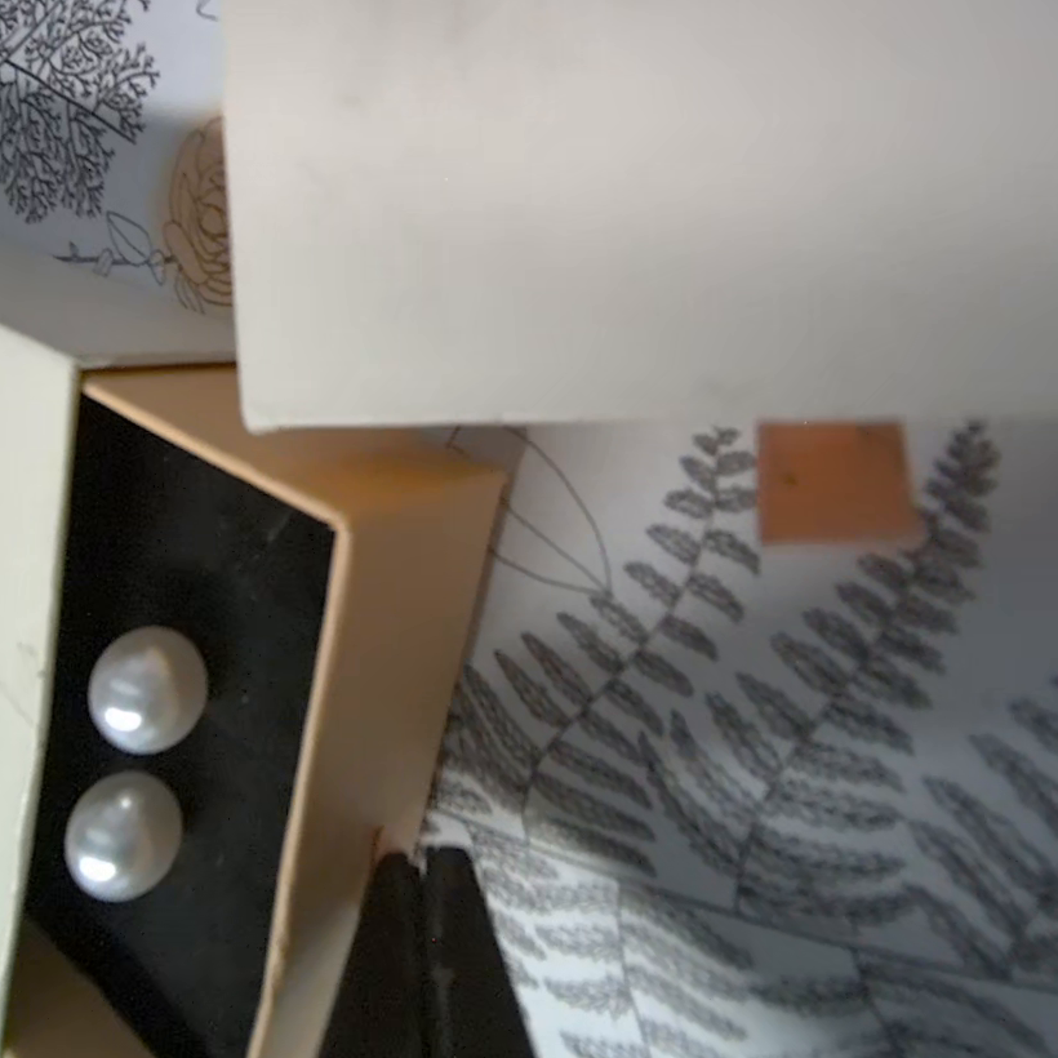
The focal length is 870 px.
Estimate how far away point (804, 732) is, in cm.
8.8
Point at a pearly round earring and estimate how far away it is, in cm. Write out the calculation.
Pixel: (147, 676)
Endpoints: (89, 690), (207, 690)
Size in pixels = 207 − 89 = 118 px
Physical size ≈ 1.5 cm
Distance = focal length × physical size / size in pixels = 870 × 1.5 / 118 = 11.1 cm
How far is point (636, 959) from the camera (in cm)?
10.0
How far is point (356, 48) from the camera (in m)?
0.07
